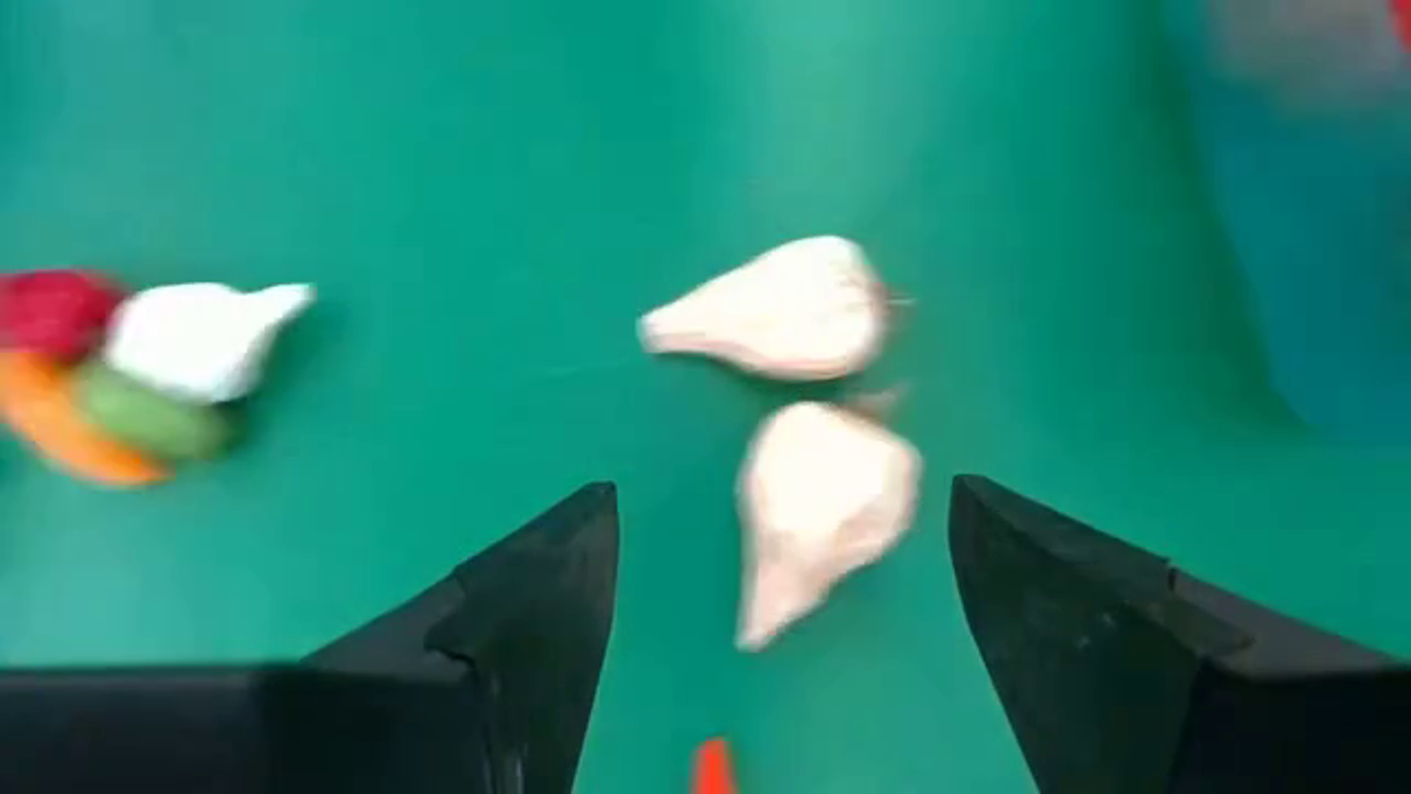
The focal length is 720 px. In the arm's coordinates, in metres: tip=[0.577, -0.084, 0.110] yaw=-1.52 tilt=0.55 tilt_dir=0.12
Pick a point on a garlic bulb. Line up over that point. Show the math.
Garlic bulb: at (830, 477)
Where the gripper would land: (754, 521)
Offset right in the image ≈ 0.020 m
Offset up in the image ≈ 0.011 m
Image right, in the arm's axes = (cos(yaw), sin(yaw)) = (cos(-1.52), sin(-1.52)) = (0.051, -0.999)
Image up, in the arm's axes = (-sin(yaw), cos(yaw)) = (0.999, 0.051)
Move = offset right × image right + offset up × image up = 0.020 × (0.051, -0.999) + 0.011 × (0.999, 0.051) = (0.012, -0.019) m
New position = tip + move = (0.577, -0.084) + (0.012, -0.019) = (0.589, -0.103) m
Length of the move = √(0.012² + (-0.019)²) = 0.022 m
Lined up before the move (within 0.02 m)? 0.022 ≥ 0.02, so no
